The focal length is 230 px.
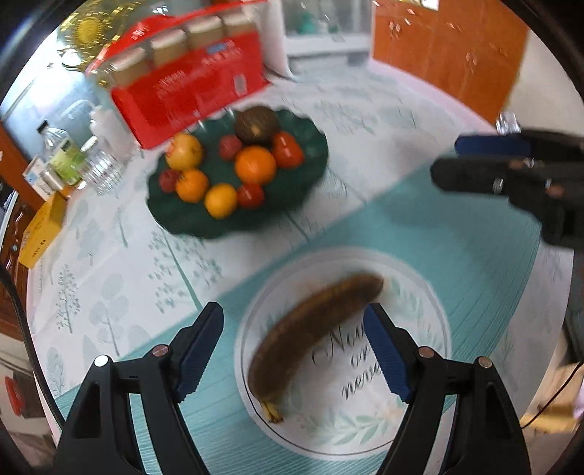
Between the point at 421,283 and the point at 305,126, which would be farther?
the point at 305,126

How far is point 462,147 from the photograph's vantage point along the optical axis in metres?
0.112

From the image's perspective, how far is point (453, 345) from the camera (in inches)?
6.38

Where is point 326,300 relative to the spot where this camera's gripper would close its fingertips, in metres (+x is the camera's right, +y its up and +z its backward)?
(0.027, -0.005, -0.034)

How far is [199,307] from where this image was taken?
0.201m

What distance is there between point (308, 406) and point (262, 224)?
183 mm

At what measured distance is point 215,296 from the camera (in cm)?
20.5

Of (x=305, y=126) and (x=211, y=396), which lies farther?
(x=305, y=126)

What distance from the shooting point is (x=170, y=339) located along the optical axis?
187mm

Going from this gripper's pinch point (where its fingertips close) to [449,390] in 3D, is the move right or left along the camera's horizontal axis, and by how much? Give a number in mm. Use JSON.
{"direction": "right", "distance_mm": 58}

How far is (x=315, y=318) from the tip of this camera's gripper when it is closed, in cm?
3.8

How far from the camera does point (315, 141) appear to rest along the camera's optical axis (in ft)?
0.857

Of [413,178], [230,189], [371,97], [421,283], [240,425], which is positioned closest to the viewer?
[240,425]

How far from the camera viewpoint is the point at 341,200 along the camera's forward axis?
0.243 metres

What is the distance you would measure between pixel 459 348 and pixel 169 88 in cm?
51.5

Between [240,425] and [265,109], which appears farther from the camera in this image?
[265,109]

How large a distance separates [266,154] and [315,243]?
0.368 ft

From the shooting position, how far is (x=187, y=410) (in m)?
0.155

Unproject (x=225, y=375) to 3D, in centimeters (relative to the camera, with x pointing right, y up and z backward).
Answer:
(-5.8, -11.4, -17.1)

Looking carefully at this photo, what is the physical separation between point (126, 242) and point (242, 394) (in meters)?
0.240

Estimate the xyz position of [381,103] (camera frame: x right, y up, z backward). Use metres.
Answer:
(0.174, 0.274, -0.340)

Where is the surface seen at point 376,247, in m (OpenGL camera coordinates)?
(0.086, 0.000, -0.215)

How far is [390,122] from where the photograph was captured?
310 millimetres

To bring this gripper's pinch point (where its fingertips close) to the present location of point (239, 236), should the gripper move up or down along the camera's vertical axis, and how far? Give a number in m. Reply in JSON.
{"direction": "up", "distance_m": 0.047}

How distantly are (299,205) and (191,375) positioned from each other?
0.203 meters

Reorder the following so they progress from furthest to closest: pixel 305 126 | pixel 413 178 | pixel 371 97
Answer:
pixel 371 97, pixel 305 126, pixel 413 178

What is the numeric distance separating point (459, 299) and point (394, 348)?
17.1 centimetres
